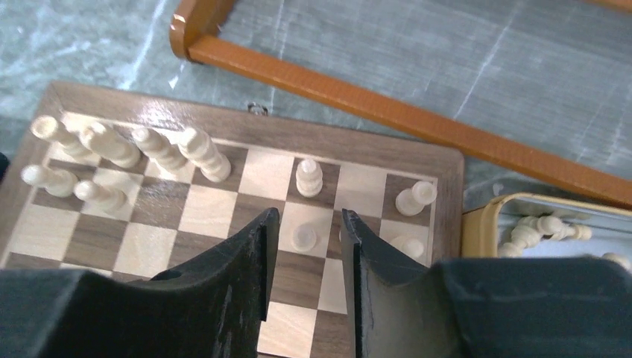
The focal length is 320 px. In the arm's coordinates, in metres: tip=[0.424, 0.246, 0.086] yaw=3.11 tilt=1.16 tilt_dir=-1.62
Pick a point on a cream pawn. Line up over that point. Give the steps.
Cream pawn: pixel (302, 237)
Going straight down, the gripper lands at: (309, 232)
Gap right in the picture ~ -0.004 m
Gap up in the picture ~ -0.003 m
Picture right, in the arm's axes = (cos(yaw), sin(yaw)) = (cos(3.11), sin(3.11)) = (-1.000, 0.032)
Picture up, in the arm's axes = (-sin(yaw), cos(yaw)) = (-0.032, -1.000)
Move = gap right * picture right + gap up * picture up = -0.004 * (-1.000, 0.032) + (-0.003) * (-0.032, -1.000) = (0.004, 0.003) m
Goal = tip + move = (0.424, 0.246) + (0.004, 0.003) = (0.428, 0.249) m
Length of the move = sqrt(0.004**2 + 0.003**2) = 0.005 m
Lined up to begin with (within 0.02 m)? 0.005 < 0.02, so yes
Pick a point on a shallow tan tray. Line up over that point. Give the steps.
Shallow tan tray: pixel (477, 224)
Going straight down, the gripper lands at: (309, 232)
Gap right in the picture ~ 0.100 m
Gap up in the picture ~ 0.004 m
Picture right, in the arm's axes = (cos(yaw), sin(yaw)) = (cos(3.11), sin(3.11)) = (-1.000, 0.032)
Picture up, in the arm's axes = (-sin(yaw), cos(yaw)) = (-0.032, -1.000)
Move = gap right * picture right + gap up * picture up = 0.100 * (-1.000, 0.032) + 0.004 * (-0.032, -1.000) = (-0.100, -0.001) m
Goal = tip + move = (0.424, 0.246) + (-0.100, -0.001) = (0.324, 0.245) m
Length of the move = sqrt((-0.100)**2 + (-0.001)**2) = 0.100 m
Lined up to begin with (within 0.02 m)? 0.100 >= 0.02, so no
